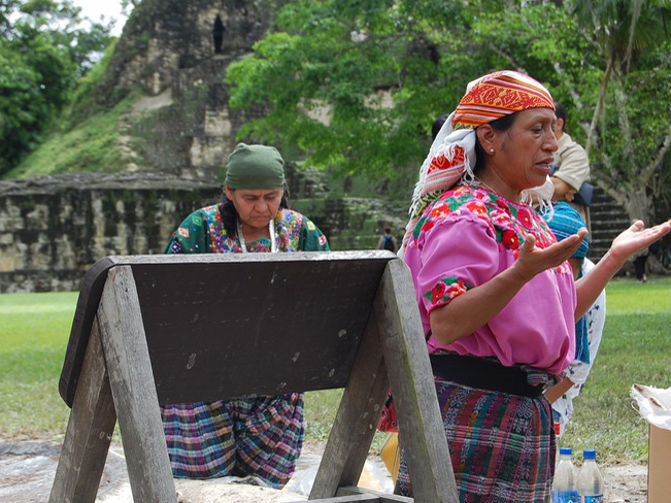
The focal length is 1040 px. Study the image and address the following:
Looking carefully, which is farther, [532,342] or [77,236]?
[77,236]

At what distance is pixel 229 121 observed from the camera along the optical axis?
39915 mm

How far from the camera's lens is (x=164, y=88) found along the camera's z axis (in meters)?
42.8

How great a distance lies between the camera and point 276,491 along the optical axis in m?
3.73

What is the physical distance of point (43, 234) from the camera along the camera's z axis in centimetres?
2993

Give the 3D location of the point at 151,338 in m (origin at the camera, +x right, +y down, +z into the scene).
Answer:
(-0.36, 0.17, 2.05)

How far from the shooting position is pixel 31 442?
5685mm

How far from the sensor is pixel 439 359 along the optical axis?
8.16ft

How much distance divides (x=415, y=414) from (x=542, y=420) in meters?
0.45

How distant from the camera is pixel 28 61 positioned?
44.0 m

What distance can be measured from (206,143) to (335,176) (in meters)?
18.9

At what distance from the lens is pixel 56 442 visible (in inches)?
229

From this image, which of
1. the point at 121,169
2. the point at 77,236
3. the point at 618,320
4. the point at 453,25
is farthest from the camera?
the point at 121,169

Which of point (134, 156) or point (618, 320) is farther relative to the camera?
point (134, 156)

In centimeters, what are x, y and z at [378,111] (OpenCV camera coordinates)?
(81, -263, 1953)

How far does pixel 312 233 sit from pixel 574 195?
1.84m

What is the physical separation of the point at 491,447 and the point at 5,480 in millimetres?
3114

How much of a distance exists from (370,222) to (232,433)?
80.5ft

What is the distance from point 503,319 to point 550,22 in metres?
15.7

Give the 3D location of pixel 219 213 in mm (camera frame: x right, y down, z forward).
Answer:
(-436, -141, 3880)

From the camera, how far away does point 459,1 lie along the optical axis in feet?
60.5

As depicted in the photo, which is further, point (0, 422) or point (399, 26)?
point (399, 26)

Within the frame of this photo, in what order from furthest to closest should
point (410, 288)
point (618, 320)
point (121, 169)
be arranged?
1. point (121, 169)
2. point (618, 320)
3. point (410, 288)
